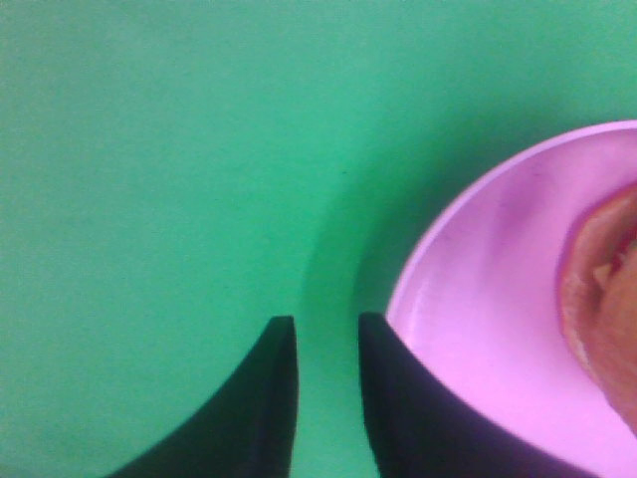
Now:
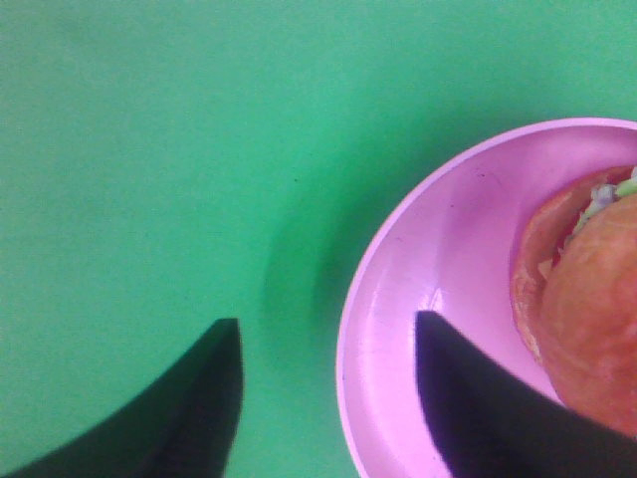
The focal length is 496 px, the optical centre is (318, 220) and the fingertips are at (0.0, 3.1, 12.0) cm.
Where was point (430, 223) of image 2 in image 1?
[479, 222]
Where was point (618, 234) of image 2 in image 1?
out of view
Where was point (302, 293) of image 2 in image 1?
[342, 289]
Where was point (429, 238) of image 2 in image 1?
[477, 237]
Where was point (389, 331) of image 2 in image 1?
[432, 330]
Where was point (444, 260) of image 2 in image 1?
[491, 260]
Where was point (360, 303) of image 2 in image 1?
[405, 301]
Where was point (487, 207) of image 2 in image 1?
[539, 207]
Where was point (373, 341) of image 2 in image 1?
[416, 339]
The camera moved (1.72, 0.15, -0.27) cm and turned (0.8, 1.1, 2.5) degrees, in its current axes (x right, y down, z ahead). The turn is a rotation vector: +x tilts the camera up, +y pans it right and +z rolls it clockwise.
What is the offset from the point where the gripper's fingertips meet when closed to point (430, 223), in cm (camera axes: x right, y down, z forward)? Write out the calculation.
Match in image 1: (479, 222)
Lens distortion: small
Corrected for the turn = (479, 222) rotated by (-0.8, -1.1, -2.5) degrees = (469, 222)
Disparity in x = 469 - 430 = 39 px
Pixels from centre = 469 - 318 = 151 px
Depth = (focal length × move right - pixels from centre × move ahead) / disparity = (496 × 1.72 - 151 × (-0.27)) / 39 = (853.12 - (-40.77)) / 39 = 893.89 / 39 = 22.9 cm
Right of the camera = (x - centre x) × depth / focal length = (430 - 318) × 22.9 / 496 = 5.2 cm
Down from the camera = (y - centre y) × depth / focal length = (223 - 220) × 22.9 / 496 = 0.1 cm
From the fingertips = (right, down, depth) - fingertips = (5.2, 0.1, 22.9) - (0.0, 3.1, 12.0) = (5.2, -3.0, 10.9) cm
Would the fingertips close on that exact spot? no
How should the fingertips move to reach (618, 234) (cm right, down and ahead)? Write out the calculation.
Match in image 1: out of view, so can't triangulate
Estimated depth ≈ 17.2 cm
Right of the camera = (x - centre x) × depth / focal length = (618 - 318) × 17.2 / 496 = 10.4 cm
Down from the camera = (y - centre y) × depth / focal length = (234 - 220) × 17.2 / 496 = 0.5 cm
From the fingertips = (right, down, depth) - fingertips = (10.4, 0.5, 17.2) - (0.0, 3.1, 12.0) = (10.4, -2.6, 5.2) cm
Would the fingertips close on that exact spot? no
